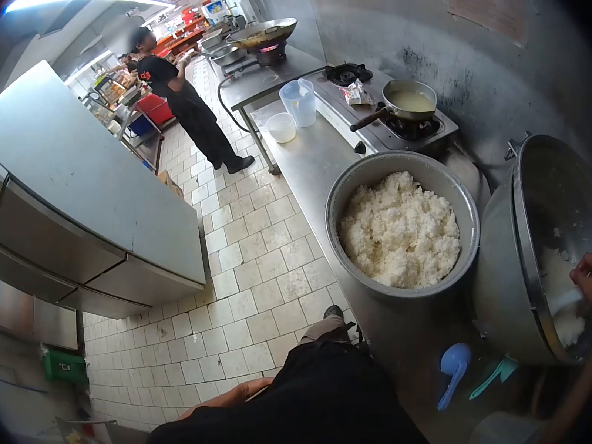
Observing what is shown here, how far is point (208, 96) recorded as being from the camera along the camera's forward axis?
3258 mm

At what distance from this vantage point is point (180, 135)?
2.734m

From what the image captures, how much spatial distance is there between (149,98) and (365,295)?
10.620ft

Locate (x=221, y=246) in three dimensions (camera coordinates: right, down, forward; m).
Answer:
(-0.597, 0.200, 1.760)

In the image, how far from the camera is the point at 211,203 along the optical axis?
203.3 centimetres

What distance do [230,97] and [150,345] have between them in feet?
6.846

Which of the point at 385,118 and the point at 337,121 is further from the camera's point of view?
the point at 337,121

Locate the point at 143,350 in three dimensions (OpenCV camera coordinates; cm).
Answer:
(-131.5, 112.7, 141.5)

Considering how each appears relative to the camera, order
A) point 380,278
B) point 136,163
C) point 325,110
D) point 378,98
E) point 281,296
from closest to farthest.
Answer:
point 380,278 < point 378,98 < point 325,110 < point 136,163 < point 281,296

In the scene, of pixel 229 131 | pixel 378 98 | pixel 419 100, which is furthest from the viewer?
pixel 229 131

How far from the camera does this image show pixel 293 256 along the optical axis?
1.584 m

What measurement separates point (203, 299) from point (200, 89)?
12.857 feet

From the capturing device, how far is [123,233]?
0.898 m

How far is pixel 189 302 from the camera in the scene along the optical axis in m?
1.596

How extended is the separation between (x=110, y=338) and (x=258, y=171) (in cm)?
234.4

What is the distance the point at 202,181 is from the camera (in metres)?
2.201

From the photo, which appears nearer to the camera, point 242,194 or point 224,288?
point 224,288

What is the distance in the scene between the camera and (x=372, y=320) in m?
0.547

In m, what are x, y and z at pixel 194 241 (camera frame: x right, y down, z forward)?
(-0.779, 0.147, 1.621)

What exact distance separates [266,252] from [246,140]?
137.2cm

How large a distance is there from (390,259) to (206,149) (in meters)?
1.885

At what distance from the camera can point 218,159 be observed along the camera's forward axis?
2.079 m

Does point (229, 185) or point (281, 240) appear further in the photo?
point (229, 185)
